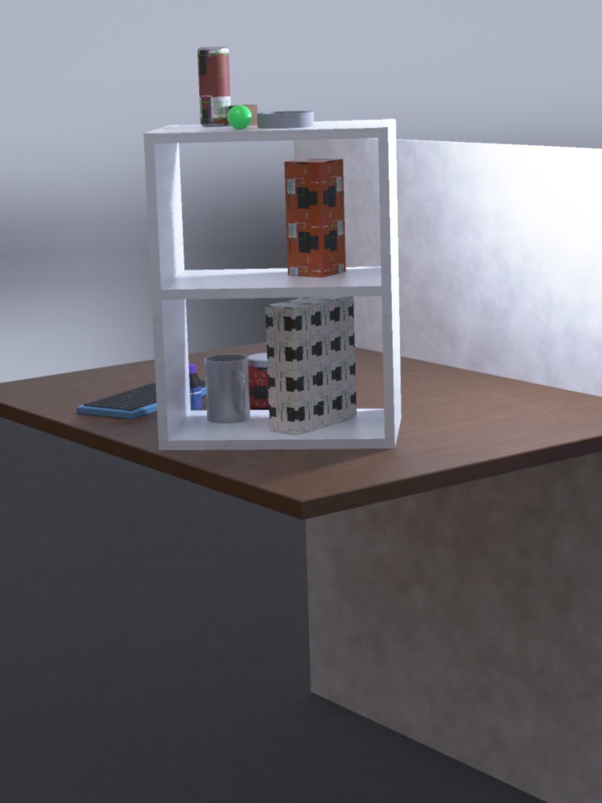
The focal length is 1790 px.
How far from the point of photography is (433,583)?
12.622 feet

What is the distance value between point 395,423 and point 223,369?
32.7cm

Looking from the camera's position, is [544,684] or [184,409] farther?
[544,684]

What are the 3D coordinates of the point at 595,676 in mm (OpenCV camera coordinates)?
(572, 534, 3478)

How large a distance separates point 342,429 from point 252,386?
30.8cm

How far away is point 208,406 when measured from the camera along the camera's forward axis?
124.50 inches

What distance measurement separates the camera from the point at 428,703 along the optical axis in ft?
12.878

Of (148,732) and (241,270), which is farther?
(148,732)

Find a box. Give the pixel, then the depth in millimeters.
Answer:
(315, 217), 3045 millimeters

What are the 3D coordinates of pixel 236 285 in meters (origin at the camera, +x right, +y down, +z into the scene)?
(-0.108, -0.194, 2.997)

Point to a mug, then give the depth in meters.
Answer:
(227,388), 3.136 meters

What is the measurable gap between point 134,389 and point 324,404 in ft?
1.745

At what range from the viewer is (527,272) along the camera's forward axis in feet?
11.378

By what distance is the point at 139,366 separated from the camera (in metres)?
3.802

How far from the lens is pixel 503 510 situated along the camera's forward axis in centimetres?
362.7

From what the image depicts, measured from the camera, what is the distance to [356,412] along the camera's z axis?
10.371 ft

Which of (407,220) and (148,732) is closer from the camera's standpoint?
(407,220)

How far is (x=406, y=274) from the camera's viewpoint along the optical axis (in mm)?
3770

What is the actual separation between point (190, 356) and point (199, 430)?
814mm
